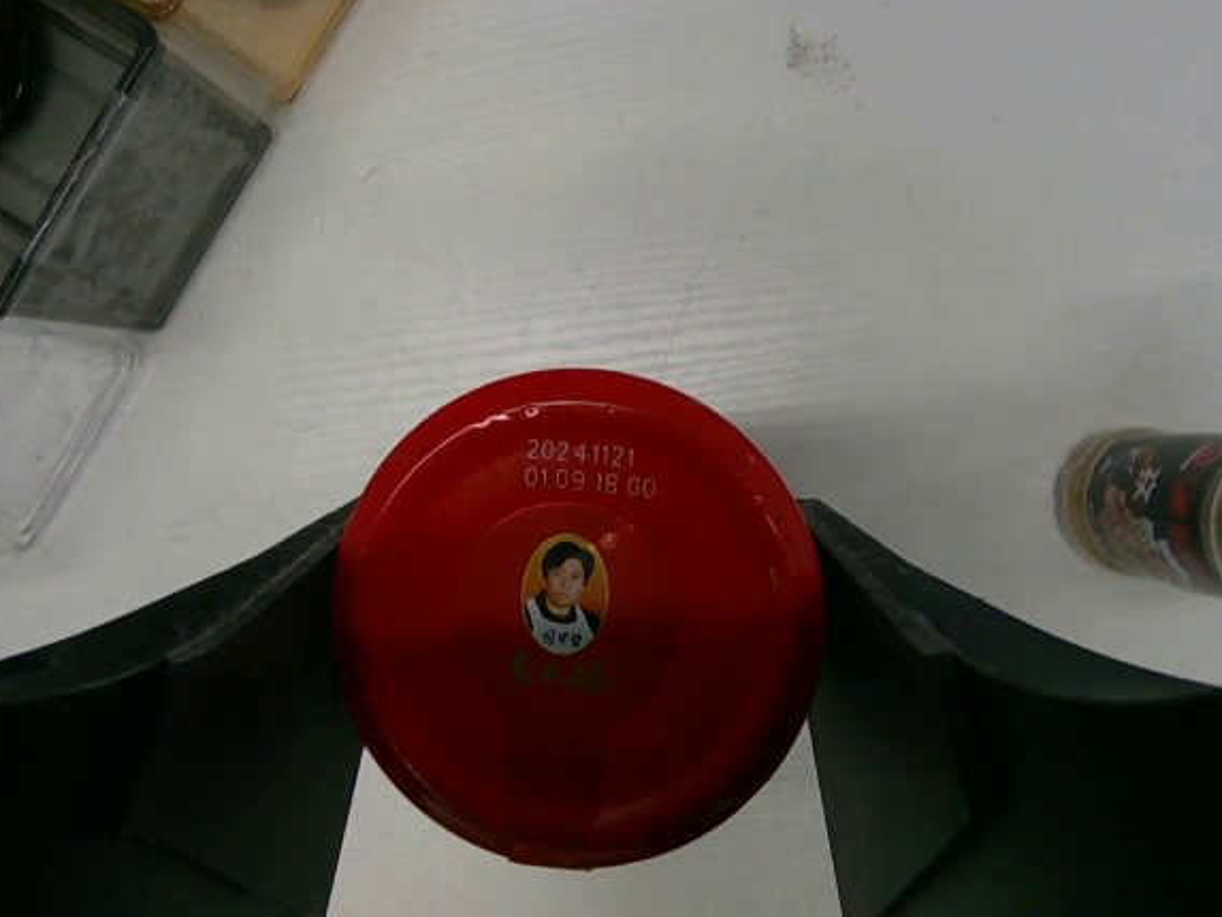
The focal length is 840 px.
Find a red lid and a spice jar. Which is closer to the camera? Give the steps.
Red lid: at (579, 596), depth ≈ 10.9 cm
Spice jar: at (1210, 512), depth ≈ 16.2 cm
Compare the depths: 10.9 < 16.2
Closer to the camera: red lid
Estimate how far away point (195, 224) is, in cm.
23.7
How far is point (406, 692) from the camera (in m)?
0.108
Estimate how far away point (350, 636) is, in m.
0.109
